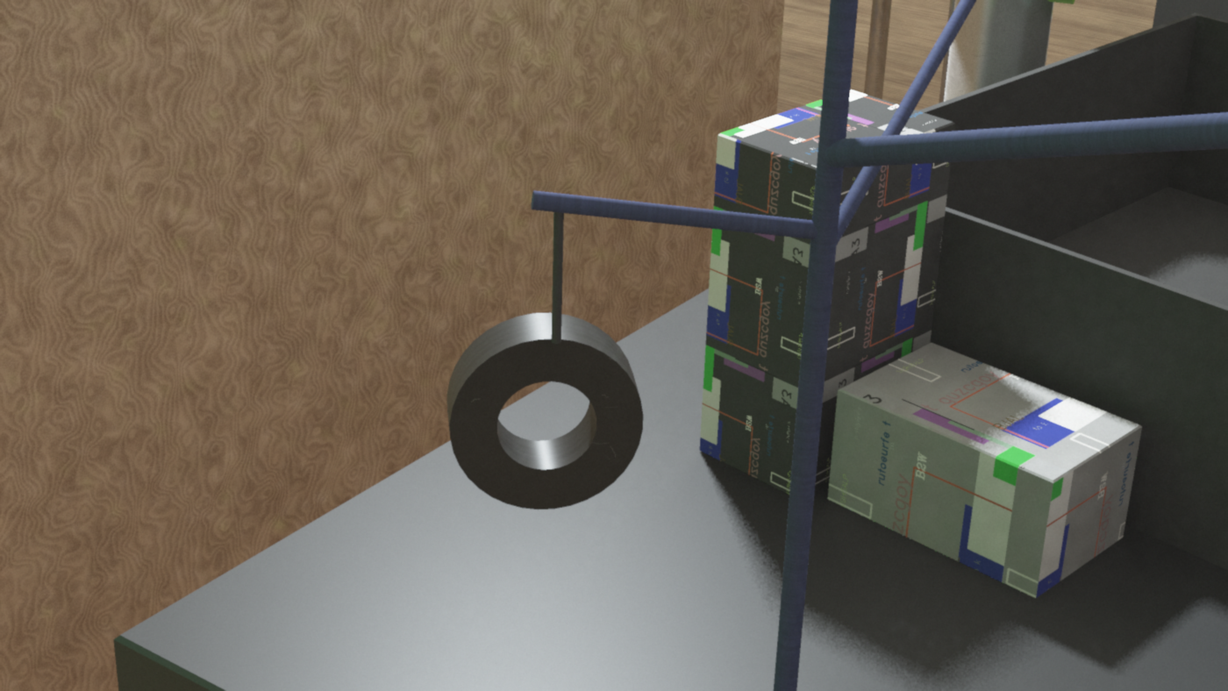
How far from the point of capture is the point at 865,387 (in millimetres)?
873

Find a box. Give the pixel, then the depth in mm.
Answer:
[775,275], 863 mm

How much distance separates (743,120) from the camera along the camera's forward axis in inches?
62.17

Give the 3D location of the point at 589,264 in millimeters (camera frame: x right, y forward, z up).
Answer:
(-18, 1448, 61)

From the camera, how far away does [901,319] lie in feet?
2.987

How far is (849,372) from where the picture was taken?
893 millimetres

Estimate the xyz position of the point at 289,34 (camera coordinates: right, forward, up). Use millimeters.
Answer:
(-188, 1112, 181)

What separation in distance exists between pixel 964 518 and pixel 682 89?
2.326 ft

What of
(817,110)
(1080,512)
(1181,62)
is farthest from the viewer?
(1181,62)

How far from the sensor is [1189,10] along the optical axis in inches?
64.11

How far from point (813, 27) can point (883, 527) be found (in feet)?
9.559

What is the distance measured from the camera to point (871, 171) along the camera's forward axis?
62.3 centimetres

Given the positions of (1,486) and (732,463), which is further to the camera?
(1,486)

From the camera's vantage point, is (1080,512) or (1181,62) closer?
(1080,512)

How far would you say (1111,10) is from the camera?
12.690 feet

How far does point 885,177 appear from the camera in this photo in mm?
860

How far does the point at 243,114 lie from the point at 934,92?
2413mm

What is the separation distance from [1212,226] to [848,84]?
0.713 meters
